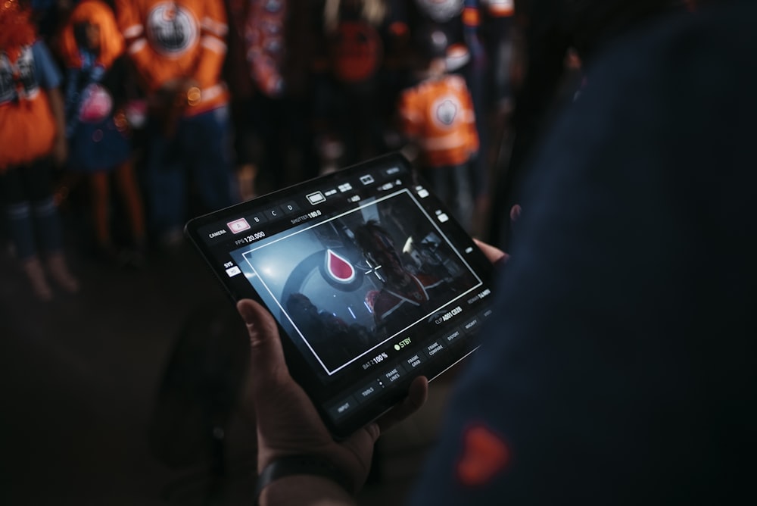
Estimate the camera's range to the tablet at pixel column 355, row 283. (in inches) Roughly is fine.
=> ~29 in
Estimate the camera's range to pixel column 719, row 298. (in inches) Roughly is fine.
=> ~17 in
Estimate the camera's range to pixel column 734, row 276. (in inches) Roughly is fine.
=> ~17 in
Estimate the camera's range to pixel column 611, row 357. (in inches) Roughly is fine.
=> ~17 in
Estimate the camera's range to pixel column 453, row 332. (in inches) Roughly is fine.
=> ~30 in
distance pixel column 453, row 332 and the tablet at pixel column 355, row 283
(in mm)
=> ~93 mm
